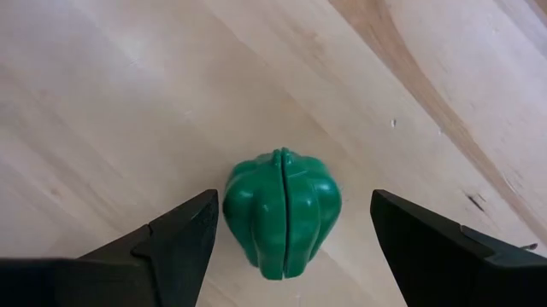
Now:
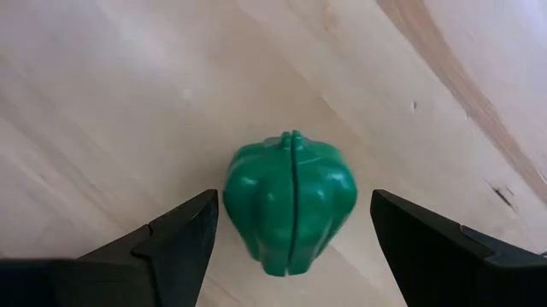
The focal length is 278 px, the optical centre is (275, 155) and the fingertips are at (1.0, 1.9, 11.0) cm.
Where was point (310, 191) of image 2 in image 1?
[300, 201]
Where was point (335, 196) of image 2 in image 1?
[322, 204]
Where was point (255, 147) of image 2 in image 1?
[250, 165]
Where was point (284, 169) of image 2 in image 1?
[276, 182]
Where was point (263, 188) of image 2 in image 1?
[259, 200]
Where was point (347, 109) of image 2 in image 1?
[333, 126]
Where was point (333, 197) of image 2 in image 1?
[320, 205]
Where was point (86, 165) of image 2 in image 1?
[93, 178]
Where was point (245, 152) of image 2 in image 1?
[241, 169]
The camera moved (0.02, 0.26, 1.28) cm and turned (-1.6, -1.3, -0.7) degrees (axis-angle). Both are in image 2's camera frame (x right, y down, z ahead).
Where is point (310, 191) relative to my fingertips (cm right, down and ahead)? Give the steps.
Same point in image 1: (300, 201)
Lens distortion: small
With the camera's turn undone = (300, 201) rotated by (1.6, 1.3, 0.7) degrees = (306, 193)
Shift in x = 306 − 310 = -4 px, too small to triangulate
Estimated depth ≈ 9.1 cm
Right of the camera = (x − centre x) × depth / focal length = (310 − 275) × 9.1 / 278 = 1.1 cm
Down from the camera = (y − centre y) × depth / focal length = (191 − 155) × 9.1 / 278 = 1.2 cm
From the fingertips = (right, down, depth) − fingertips = (1.1, 1.2, 9.1) − (1.0, 1.9, 11.0) = (0.1, -0.7, -1.9) cm
Between the fingers? maybe
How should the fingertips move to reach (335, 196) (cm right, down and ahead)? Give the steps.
Same point in image 1: (322, 204)
Lens distortion: small
With the camera's turn undone = (322, 204) rotated by (1.6, 1.3, 0.7) degrees = (328, 197)
Shift in x = 328 − 335 = -7 px, too small to triangulate
Estimated depth ≈ 9.5 cm
Right of the camera = (x − centre x) × depth / focal length = (335 − 275) × 9.5 / 278 = 2.1 cm
Down from the camera = (y − centre y) × depth / focal length = (196 − 155) × 9.5 / 278 = 1.4 cm
From the fingertips = (right, down, depth) − fingertips = (2.1, 1.4, 9.5) − (1.0, 1.9, 11.0) = (1.1, -0.5, -1.5) cm
Between the fingers? yes
